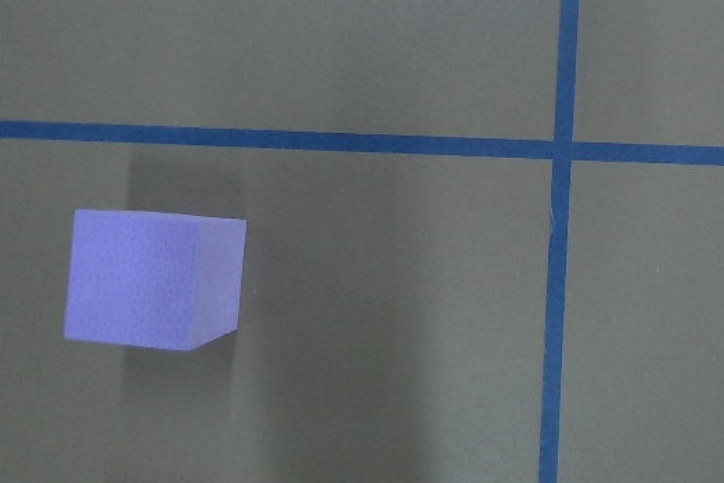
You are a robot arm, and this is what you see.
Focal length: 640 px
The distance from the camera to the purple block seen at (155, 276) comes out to 30cm.
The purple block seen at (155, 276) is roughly 8cm across.
